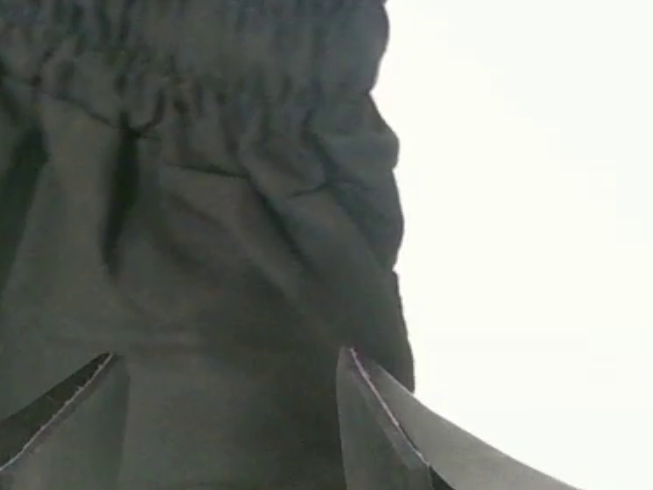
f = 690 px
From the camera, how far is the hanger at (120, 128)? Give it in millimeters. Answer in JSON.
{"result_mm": null}

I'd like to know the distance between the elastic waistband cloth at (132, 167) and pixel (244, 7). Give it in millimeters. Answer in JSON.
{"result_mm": 46}

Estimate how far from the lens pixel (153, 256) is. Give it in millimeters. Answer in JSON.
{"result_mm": 166}

